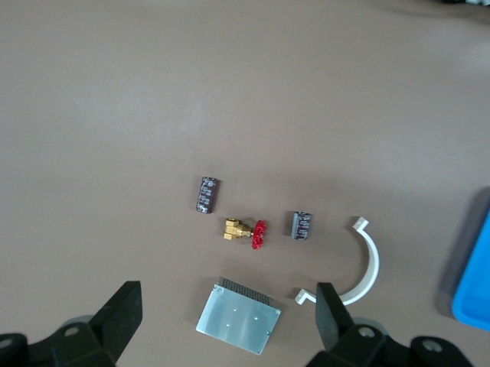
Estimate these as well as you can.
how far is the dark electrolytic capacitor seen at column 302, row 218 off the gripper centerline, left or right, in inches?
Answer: Should be 4.2 inches to the right.
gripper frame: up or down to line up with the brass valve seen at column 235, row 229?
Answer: Move down.
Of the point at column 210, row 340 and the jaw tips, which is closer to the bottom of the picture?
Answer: The point at column 210, row 340 is nearer the bottom of the picture than the jaw tips.
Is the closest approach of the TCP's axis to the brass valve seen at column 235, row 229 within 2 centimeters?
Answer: Nope
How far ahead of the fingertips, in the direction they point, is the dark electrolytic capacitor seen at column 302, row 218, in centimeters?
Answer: About 35.9 centimeters along the axis.
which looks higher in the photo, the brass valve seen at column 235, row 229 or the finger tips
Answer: The brass valve seen at column 235, row 229 is higher in the photo.
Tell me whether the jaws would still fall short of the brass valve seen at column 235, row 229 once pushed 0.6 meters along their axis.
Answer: Nope
